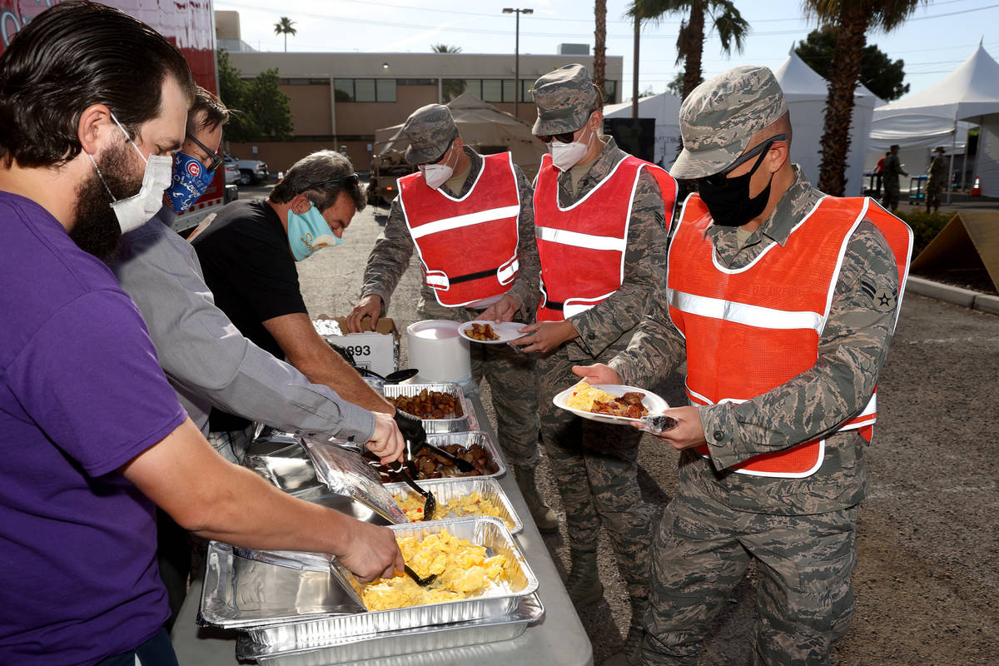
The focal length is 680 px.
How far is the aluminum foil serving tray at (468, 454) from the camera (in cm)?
264.6
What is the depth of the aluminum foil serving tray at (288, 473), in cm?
227.5
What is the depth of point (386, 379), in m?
3.309
